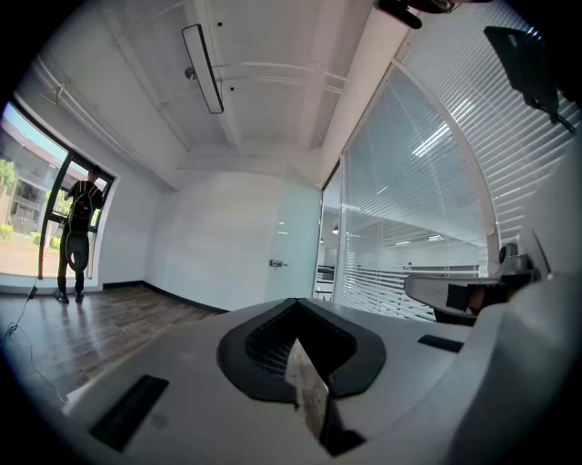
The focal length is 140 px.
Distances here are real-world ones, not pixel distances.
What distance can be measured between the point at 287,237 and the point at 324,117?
2.27 m

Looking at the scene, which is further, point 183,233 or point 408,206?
point 183,233

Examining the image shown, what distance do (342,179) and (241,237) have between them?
1.71m

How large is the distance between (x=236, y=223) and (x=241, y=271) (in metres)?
0.78

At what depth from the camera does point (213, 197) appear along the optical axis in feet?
7.37

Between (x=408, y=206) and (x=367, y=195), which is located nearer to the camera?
(x=408, y=206)

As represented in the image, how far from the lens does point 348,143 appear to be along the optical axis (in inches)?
50.30

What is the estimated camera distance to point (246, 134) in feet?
8.12

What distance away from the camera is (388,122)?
0.62 metres

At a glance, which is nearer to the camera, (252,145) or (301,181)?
(301,181)

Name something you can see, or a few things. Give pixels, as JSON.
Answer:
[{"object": "person", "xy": [78, 239]}]

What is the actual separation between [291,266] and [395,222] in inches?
52.97

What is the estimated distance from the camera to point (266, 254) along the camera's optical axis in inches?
84.27

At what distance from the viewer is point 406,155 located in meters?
0.52

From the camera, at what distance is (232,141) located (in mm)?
2373

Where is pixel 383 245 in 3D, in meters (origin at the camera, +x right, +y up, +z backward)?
(0.486, -0.077, -0.665)

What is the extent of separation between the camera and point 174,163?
2.17 metres

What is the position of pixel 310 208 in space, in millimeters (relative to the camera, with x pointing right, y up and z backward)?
(262, 357, -2090)
